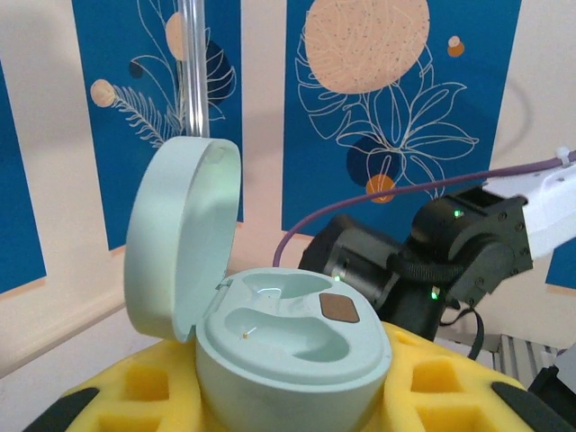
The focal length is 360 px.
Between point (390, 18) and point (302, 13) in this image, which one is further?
point (302, 13)

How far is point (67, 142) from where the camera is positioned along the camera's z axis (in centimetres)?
61.2

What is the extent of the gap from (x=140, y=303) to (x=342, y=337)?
3.7 cm

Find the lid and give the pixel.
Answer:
(180,238)

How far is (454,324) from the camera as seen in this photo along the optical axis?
0.729m

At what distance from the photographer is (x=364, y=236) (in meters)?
0.266

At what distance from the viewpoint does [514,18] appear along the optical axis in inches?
22.05

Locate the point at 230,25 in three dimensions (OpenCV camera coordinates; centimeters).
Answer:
(-12.8, -42.2, 78.2)

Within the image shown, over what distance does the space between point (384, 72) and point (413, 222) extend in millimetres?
456

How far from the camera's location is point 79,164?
638 mm

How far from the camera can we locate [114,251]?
734 millimetres

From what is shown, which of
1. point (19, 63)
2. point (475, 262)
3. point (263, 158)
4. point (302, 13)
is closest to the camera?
point (475, 262)

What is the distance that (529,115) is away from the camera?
582 mm

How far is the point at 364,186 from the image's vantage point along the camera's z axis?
29.19 inches

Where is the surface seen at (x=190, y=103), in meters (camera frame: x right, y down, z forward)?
(-0.236, -0.271, 0.849)

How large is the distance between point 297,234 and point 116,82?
19.51 inches

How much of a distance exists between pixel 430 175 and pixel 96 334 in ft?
2.299

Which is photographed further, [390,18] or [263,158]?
[263,158]
